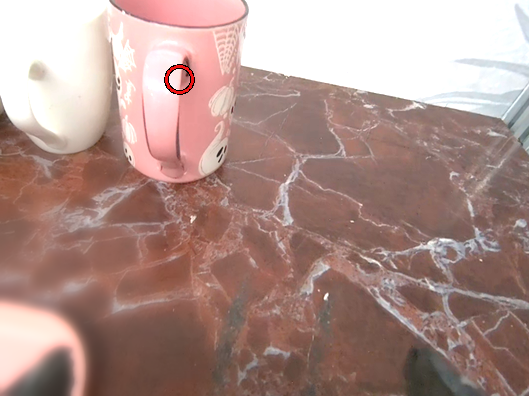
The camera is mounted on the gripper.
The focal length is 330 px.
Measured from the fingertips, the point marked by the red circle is 12.1 centimetres away.
